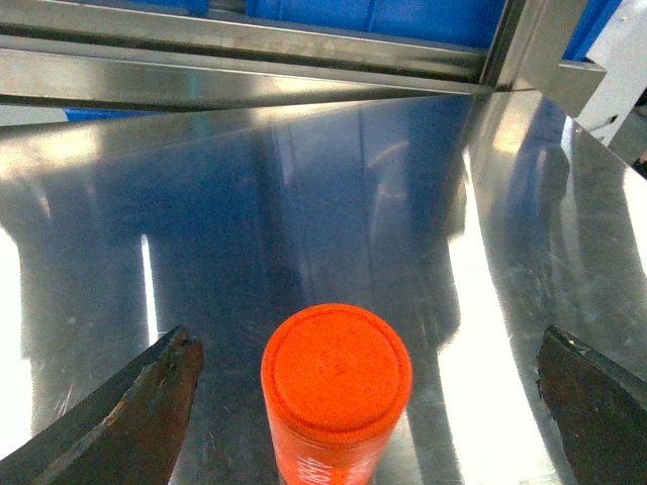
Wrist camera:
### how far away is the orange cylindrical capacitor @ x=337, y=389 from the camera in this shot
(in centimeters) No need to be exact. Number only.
12

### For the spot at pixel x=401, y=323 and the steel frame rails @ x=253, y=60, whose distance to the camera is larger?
steel frame rails @ x=253, y=60

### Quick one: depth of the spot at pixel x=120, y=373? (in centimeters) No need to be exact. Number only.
8

